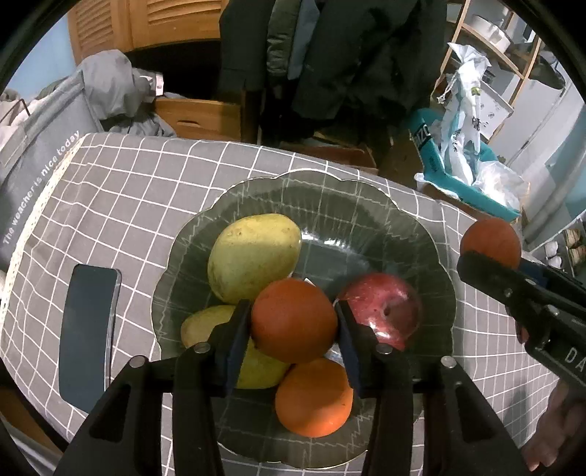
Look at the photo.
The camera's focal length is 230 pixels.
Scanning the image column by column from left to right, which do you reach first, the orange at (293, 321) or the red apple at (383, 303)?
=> the orange
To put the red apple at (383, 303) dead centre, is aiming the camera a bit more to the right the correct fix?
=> yes
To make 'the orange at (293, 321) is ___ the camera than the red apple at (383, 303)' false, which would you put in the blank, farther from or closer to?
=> farther from
